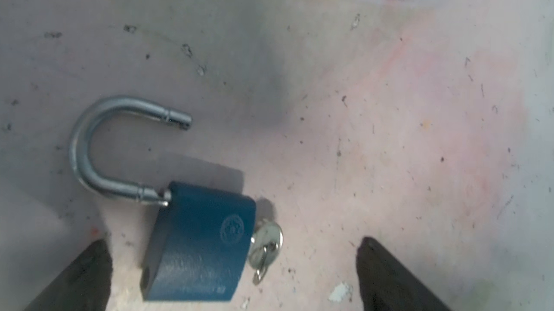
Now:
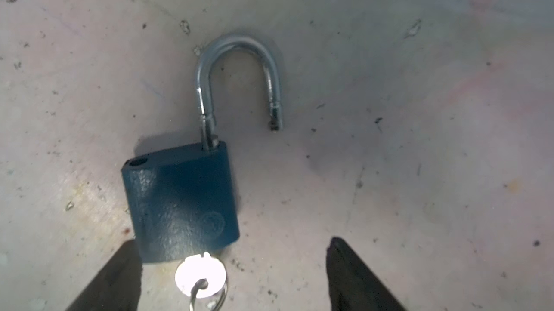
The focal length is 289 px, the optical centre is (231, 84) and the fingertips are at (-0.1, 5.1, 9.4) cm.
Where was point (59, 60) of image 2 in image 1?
[59, 110]
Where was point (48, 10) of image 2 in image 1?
[37, 58]
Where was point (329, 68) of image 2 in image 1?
[306, 64]
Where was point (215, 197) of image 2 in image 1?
[233, 209]
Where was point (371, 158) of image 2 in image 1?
[343, 130]
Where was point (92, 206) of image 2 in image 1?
[120, 257]
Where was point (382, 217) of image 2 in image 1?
[356, 174]
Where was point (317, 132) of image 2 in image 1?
[305, 119]
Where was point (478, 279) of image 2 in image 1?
[416, 198]
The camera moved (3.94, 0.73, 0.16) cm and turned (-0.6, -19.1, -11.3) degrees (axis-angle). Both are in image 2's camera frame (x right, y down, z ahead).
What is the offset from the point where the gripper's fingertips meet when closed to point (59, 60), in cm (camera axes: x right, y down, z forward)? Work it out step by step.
Same point in image 1: (59, 110)
Lens distortion: small
Without the rotation = (59, 110) rotated by (0.6, 19.1, 11.3) degrees = (170, 83)
Parallax in x = 170 - 59 = 111 px
Pixels from centre = 170 - 231 = -61 px
Depth = (focal length · move right - pixels from centre · move ahead) / parallax = (289 · 3.94 - (-61) · 0.16) / 111 = (1138.66 - (-9.76)) / 111 = 1148.42 / 111 = 10.3 cm
Right of the camera = (x - centre x) · depth / focal length = (59 - 231) · 10.3 / 289 = -6.1 cm
Down from the camera = (y - centre y) · depth / focal length = (60 - 84) · 10.3 / 289 = -0.9 cm
Offset = (right, down, depth) - fingertips = (-6.1, -0.9, 10.3) - (-0.1, 5.1, 9.4) = (-6.0, -6.0, 0.9) cm
Would closing now pinch that exact spot? no
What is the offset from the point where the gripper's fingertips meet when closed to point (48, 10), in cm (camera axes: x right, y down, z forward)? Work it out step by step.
Same point in image 1: (37, 58)
Lens distortion: small
Without the rotation = (37, 58) rotated by (0.6, 19.1, 11.3) degrees = (162, 35)
Parallax in x = 162 - 48 = 114 px
Pixels from centre = 162 - 231 = -69 px
Depth = (focal length · move right - pixels from centre · move ahead) / parallax = (289 · 3.94 - (-69) · 0.16) / 114 = (1138.66 - (-11.04)) / 114 = 1149.7 / 114 = 10.1 cm
Right of the camera ≈ -6.4 cm
Down from the camera ≈ -2.4 cm
Offset = (right, down, depth) - fingertips = (-6.4, -2.4, 10.1) - (-0.1, 5.1, 9.4) = (-6.3, -7.5, 0.7) cm
Would closing now pinch that exact spot? no
